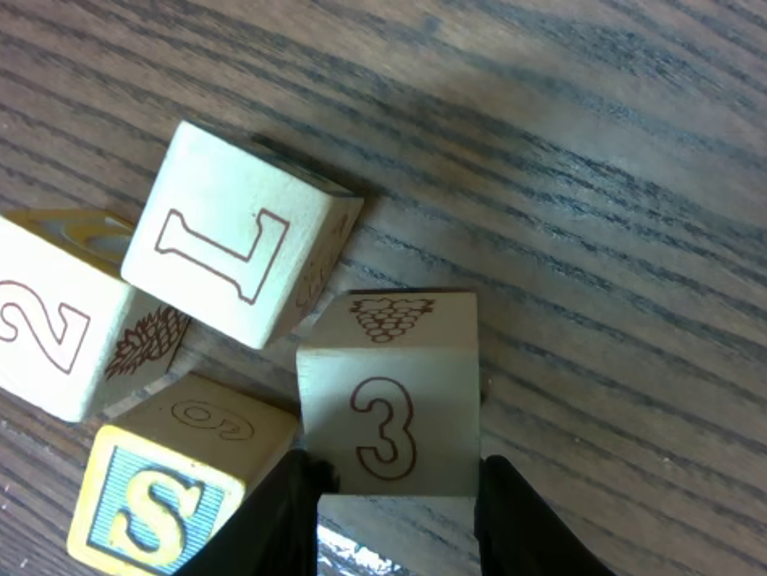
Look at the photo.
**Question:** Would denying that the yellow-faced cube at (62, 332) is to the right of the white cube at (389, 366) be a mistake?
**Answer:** no

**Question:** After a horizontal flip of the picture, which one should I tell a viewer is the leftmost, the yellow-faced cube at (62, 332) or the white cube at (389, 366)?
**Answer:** the white cube

